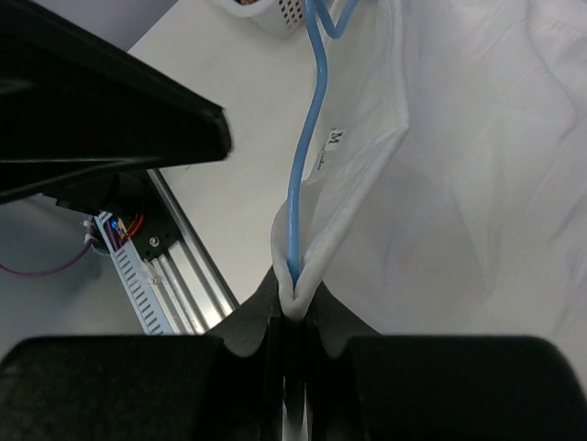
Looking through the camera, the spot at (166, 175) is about 545 millimeters away.
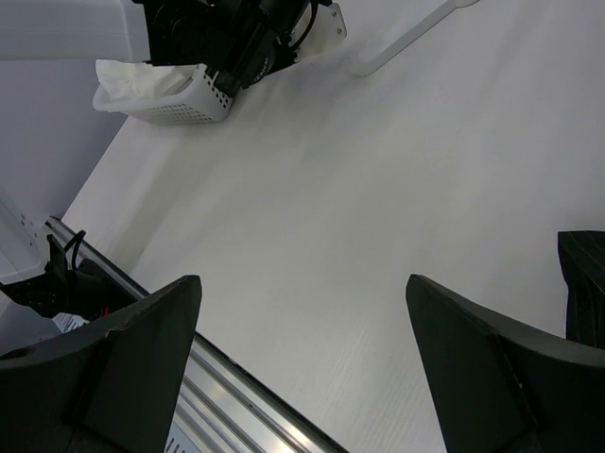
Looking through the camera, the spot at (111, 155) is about 757 millimeters away.
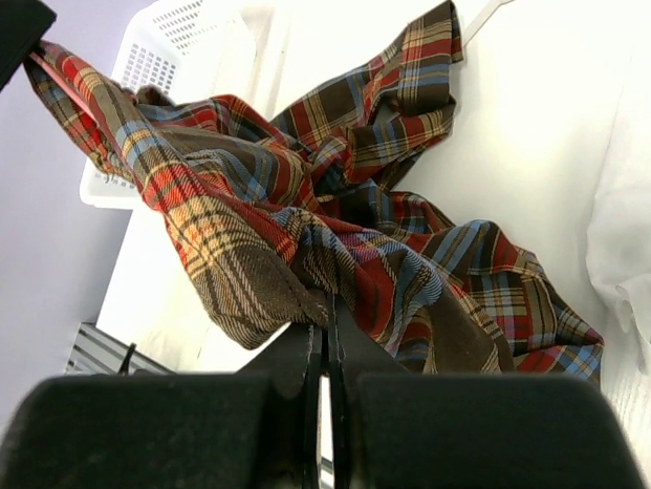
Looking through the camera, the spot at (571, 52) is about 406 millimeters away.
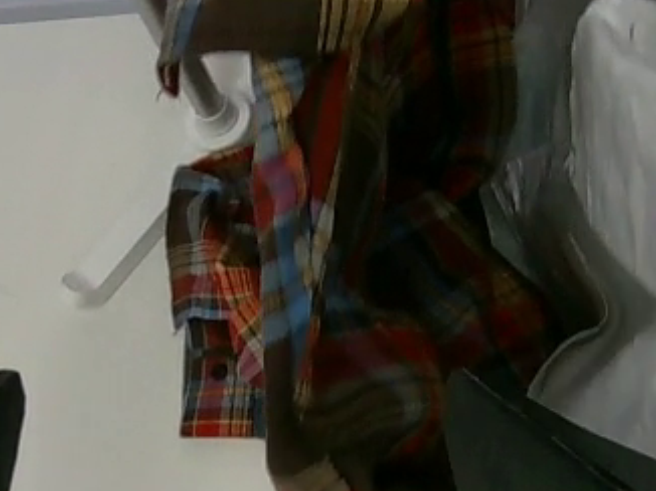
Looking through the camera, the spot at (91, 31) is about 735 millimeters away.
